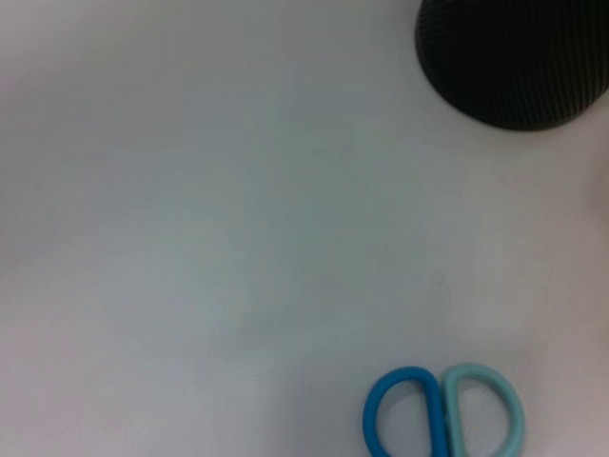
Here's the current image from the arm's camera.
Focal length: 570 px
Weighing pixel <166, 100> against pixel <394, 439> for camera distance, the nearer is pixel <394, 439>.
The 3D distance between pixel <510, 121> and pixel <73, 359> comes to 7 inches.
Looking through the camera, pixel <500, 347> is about 8 inches away.
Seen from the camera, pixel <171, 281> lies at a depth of 8 inches.
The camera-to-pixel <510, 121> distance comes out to 9 inches.
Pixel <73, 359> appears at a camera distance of 8 inches.
